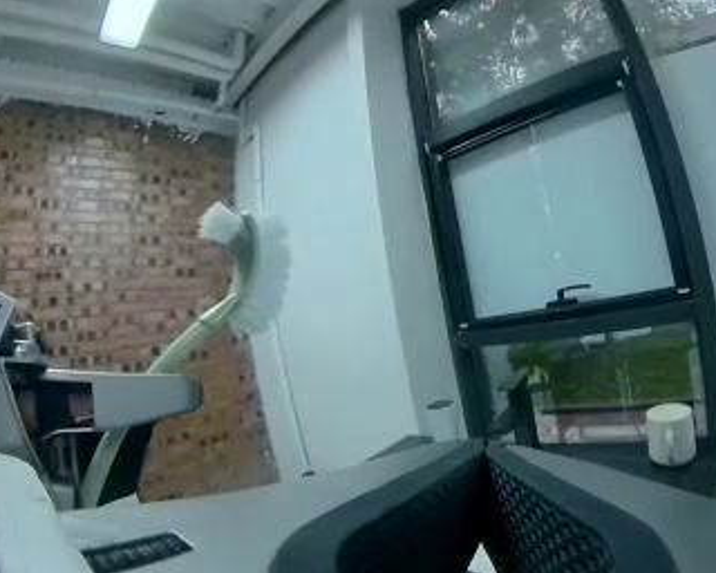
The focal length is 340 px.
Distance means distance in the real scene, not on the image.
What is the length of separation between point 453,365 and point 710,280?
1.535m

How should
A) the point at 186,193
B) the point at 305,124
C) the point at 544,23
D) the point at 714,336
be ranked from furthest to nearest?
the point at 186,193, the point at 305,124, the point at 544,23, the point at 714,336

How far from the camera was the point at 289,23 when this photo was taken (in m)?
2.483

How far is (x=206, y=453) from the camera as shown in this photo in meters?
3.002

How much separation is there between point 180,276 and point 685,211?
369.7 cm

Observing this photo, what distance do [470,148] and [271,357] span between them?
2328 mm

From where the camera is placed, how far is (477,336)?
1.933m

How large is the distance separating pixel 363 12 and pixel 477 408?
2767 mm

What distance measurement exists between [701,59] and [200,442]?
4.476m

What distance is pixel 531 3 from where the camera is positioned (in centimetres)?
157.8

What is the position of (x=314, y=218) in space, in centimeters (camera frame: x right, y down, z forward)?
(-30.5, -45.8, 240.0)

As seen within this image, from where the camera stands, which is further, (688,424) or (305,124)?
(305,124)

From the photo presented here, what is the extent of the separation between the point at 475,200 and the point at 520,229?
365 millimetres

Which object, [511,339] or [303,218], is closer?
[511,339]

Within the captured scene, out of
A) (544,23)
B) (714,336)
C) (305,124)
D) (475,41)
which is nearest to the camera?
(714,336)

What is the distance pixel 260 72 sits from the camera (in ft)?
10.350

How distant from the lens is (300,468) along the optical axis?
2933 mm

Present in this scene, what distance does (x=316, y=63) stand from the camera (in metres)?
2.402

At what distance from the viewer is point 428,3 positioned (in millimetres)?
2116

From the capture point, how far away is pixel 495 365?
6.421 feet

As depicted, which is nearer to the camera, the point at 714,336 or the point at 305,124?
the point at 714,336

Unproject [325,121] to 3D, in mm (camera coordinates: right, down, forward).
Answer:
(-270, -1104, 2280)

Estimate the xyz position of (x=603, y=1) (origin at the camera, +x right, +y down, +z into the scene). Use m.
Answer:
(1.205, -1.648, 1.198)
